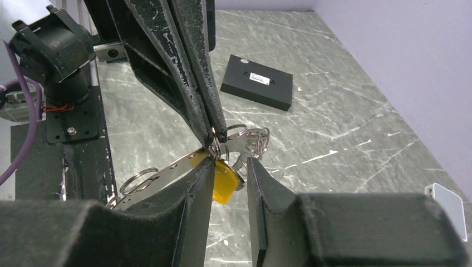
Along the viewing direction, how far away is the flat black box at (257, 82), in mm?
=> 540
